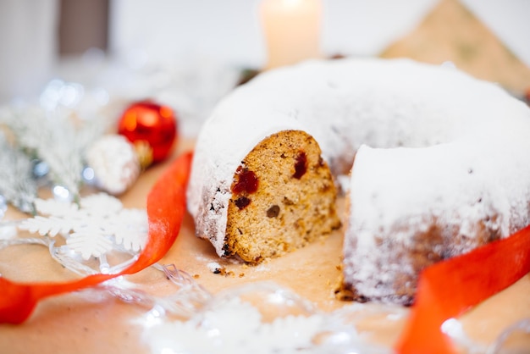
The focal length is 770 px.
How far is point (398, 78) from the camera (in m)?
0.638
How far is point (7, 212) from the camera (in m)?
0.620
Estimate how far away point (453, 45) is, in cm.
84.5
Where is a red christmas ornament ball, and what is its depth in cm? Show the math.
Position in the image: (150, 128)
Edges: (126, 108), (173, 146)
Apparent size = sqrt((173 - 126)^2 + (146 - 108)^2) = 60 px
True size: about 5.4 cm
Distance from the camera = focal length * true size / apparent size = 770 * 5.4 / 60 = 69.3 cm
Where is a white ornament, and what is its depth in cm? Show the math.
Position in the image: (91, 225)
Edges: (22, 222), (146, 232)
Apparent size = sqrt((146 - 22)^2 + (232 - 222)^2) = 124 px
True size: about 9.3 cm
Distance from the camera = focal length * true size / apparent size = 770 * 9.3 / 124 = 57.8 cm
